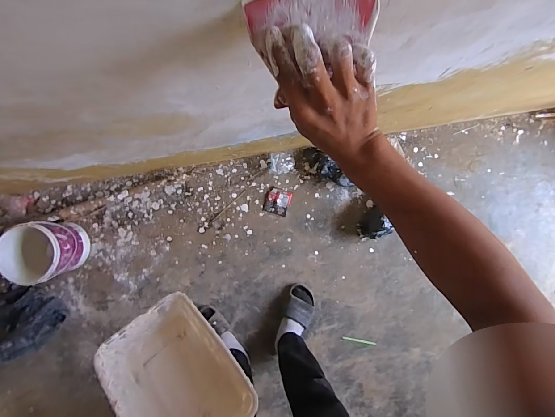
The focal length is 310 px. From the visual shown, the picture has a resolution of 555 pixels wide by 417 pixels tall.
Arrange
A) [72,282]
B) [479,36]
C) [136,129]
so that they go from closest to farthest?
[479,36] → [136,129] → [72,282]

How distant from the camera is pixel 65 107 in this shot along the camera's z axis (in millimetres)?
462

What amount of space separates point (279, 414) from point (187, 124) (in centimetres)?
105.7

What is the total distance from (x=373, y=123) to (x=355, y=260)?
902 mm

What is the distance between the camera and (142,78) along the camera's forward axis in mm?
409

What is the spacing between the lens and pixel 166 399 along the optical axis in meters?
0.385

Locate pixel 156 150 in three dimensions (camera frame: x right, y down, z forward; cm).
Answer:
(-31.0, -14.9, 79.3)

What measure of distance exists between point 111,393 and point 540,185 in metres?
1.419

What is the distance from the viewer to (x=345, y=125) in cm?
31.2

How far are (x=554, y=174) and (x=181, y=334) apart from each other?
4.627ft

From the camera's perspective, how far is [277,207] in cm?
113.5

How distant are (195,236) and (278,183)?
0.357m

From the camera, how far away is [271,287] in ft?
3.739

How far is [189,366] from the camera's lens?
404mm

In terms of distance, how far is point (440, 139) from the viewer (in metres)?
1.136

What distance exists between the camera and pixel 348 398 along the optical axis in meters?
1.121

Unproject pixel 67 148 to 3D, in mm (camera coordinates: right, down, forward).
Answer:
(-453, -130, 667)

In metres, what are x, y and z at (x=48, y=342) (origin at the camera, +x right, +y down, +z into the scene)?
(-0.789, 0.461, 1.080)

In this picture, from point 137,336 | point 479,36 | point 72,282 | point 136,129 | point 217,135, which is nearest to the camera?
point 137,336

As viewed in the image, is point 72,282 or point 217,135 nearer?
point 217,135

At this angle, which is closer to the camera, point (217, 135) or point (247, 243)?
point (217, 135)

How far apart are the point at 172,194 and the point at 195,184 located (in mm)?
93

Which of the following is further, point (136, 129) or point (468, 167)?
point (468, 167)
